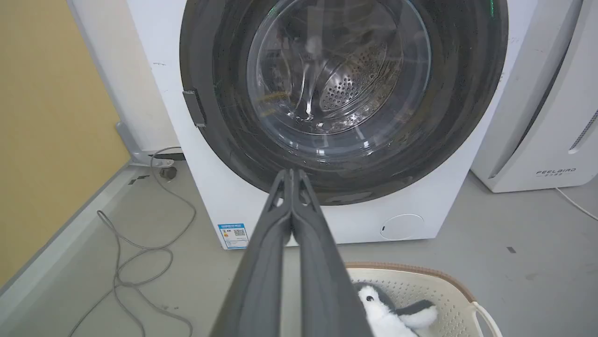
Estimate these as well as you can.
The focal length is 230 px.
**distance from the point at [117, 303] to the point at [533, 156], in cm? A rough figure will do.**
Approximately 127cm

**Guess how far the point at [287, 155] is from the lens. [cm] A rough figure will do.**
Approximately 46cm

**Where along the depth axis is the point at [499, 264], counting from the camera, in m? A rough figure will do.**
Approximately 0.58m

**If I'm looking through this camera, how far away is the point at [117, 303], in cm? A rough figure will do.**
Approximately 58cm

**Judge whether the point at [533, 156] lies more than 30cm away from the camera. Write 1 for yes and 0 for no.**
1

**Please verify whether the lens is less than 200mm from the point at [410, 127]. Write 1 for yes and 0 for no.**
0

